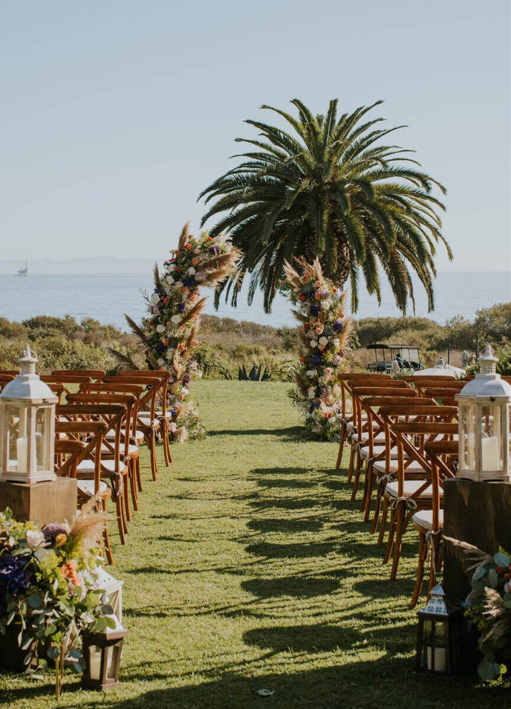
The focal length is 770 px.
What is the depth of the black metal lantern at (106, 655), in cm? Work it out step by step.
Opposite edges: (107, 628), (107, 689)
Actual size ≈ 24.6 cm
Size in the image = 689 − 628 = 61 px
Depth = focal length × actual size ÷ size in the image = 770 × 24.6 ÷ 61 = 310.5 cm
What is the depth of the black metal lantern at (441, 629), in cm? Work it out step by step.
Opposite edges: (440, 583), (438, 674)
Actual size ≈ 38.1 cm
Size in the image = √((440 − 438)² + (674 − 583)²) = 91 px
Depth = focal length × actual size ÷ size in the image = 770 × 38.1 ÷ 91 = 322.4 cm
